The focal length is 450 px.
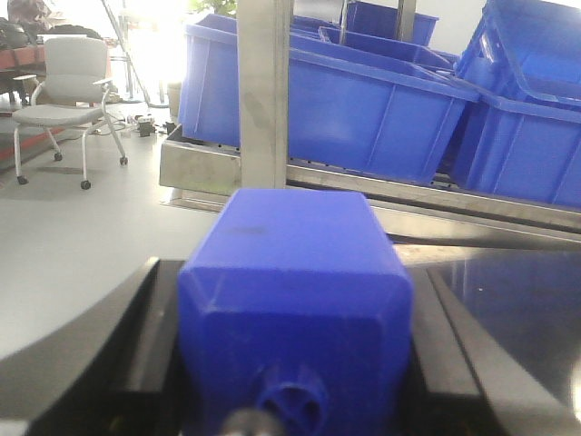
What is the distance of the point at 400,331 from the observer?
3.06 inches

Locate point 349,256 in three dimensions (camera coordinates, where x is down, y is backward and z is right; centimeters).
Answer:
(1.1, -8.4, 1.3)

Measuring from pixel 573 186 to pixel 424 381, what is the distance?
30.27 inches

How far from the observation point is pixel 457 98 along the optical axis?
0.706 meters

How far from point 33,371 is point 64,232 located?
7.191 feet

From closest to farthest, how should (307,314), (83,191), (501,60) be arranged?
(307,314)
(501,60)
(83,191)

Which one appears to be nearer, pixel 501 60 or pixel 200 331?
pixel 200 331

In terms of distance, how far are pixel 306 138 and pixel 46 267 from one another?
4.896 ft

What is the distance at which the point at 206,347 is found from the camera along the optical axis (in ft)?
0.253

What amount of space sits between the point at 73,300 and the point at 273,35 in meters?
1.409

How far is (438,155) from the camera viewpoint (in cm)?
74.7

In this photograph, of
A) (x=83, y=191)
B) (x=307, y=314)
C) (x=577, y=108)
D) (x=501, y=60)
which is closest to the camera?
(x=307, y=314)

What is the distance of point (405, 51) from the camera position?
3.590ft

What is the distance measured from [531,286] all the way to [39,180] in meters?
2.634

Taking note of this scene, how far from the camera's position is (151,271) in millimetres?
104

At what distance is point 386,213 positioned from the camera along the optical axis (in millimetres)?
662

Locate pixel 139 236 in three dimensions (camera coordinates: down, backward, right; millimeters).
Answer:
(174, -2040, -632)

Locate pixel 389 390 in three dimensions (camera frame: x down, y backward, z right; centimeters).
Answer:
(3.4, -8.0, 2.0)

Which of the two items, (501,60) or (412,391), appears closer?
(412,391)

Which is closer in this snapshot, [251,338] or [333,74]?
[251,338]

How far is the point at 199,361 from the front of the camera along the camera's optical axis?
0.261ft

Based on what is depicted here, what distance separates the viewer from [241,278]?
0.256 ft

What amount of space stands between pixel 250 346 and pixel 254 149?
54.7cm
